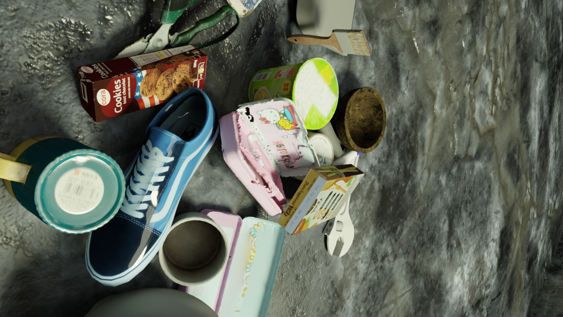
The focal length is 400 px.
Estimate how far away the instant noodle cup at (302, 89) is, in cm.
59.3
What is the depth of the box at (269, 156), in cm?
56.0
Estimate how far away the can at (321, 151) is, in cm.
69.5
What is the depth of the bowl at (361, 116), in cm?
75.9
